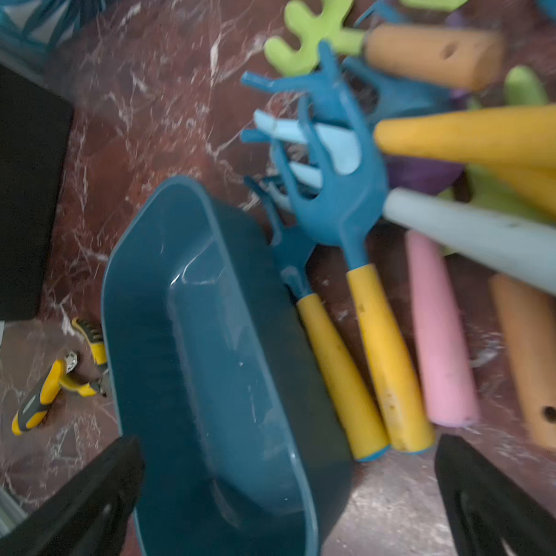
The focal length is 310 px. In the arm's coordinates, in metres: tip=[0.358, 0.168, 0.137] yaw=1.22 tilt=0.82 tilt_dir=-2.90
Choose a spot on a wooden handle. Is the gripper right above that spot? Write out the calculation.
Wooden handle: at (546, 385)
Going straight down, the gripper lands at: (379, 397)
Offset right in the picture ~ 0.079 m
Offset up in the picture ~ 0.012 m
Picture right, in the arm's axes = (cos(yaw), sin(yaw)) = (cos(1.22), sin(1.22)) = (0.344, 0.939)
Picture up, in the arm's axes = (-sin(yaw), cos(yaw)) = (-0.939, 0.344)
Move = offset right * picture right + offset up * picture up = 0.079 * (0.344, 0.939) + 0.012 * (-0.939, 0.344) = (0.016, 0.078) m
Target = tip + move = (0.358, 0.168) + (0.016, 0.078) = (0.374, 0.246) m
Length of the move = sqrt(0.016**2 + 0.078**2) = 0.080 m
Lined up (within 0.02 m)? 0.080 >= 0.02, so no
